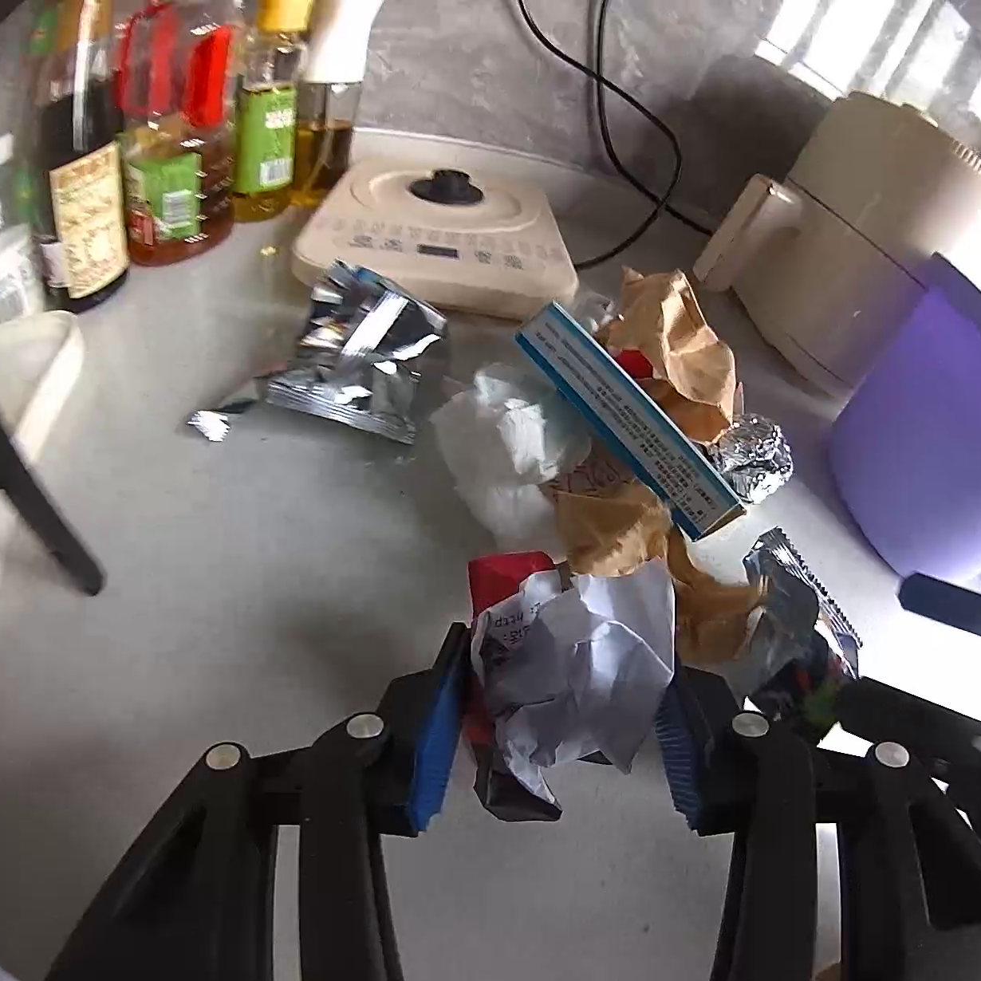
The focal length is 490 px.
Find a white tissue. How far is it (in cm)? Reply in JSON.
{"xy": [508, 447], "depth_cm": 16.5}
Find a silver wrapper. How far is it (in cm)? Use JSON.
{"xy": [356, 360], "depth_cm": 17.3}
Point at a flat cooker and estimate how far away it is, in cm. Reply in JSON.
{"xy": [436, 232], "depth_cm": 26.4}
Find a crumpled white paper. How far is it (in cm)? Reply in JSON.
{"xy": [580, 663], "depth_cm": 8.8}
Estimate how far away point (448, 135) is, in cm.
33.8
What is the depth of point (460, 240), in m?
0.265
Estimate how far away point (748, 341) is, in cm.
36.9
